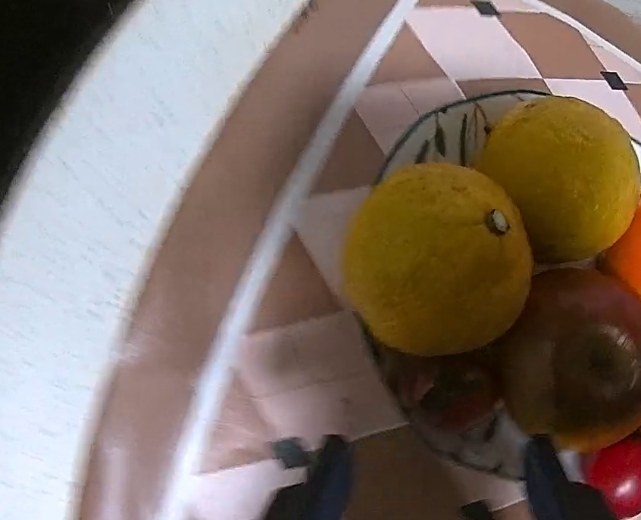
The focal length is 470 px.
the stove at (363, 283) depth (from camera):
not in the image
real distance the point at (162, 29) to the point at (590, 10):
24 cm
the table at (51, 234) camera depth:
18 cm
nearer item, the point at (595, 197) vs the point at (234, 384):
the point at (595, 197)
